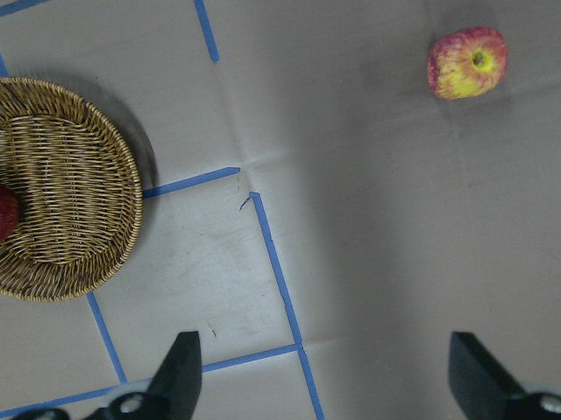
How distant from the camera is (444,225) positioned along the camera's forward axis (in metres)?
0.490

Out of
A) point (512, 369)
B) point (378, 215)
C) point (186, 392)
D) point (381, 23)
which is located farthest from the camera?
point (512, 369)

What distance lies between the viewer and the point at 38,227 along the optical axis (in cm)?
49.5

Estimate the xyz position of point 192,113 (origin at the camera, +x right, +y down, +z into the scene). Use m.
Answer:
(-0.109, -0.110, 0.468)

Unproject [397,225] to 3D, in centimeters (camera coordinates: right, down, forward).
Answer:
(13.1, 1.9, 49.1)

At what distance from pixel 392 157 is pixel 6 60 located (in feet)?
1.482

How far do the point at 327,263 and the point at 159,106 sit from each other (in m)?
0.271

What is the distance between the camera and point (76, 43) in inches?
17.85

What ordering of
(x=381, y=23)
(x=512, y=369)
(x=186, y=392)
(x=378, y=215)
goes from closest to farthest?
(x=186, y=392) → (x=381, y=23) → (x=378, y=215) → (x=512, y=369)

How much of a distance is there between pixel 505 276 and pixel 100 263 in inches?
19.32

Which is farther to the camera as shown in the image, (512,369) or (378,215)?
(512,369)

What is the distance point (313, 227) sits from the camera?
494mm

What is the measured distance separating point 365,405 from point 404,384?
2.32 inches

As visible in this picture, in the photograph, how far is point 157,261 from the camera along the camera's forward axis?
0.508m

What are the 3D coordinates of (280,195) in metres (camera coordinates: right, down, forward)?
(-0.008, -0.016, 0.486)

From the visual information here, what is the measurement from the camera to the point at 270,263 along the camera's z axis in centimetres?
50.5

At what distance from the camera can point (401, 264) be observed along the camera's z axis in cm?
50.1

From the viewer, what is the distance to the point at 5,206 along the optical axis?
452 millimetres

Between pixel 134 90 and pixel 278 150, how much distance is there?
176mm

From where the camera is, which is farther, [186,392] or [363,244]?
[363,244]

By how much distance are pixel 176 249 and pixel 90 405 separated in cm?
26.0

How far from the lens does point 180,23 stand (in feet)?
1.465

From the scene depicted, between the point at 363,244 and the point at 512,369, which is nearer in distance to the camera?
the point at 363,244
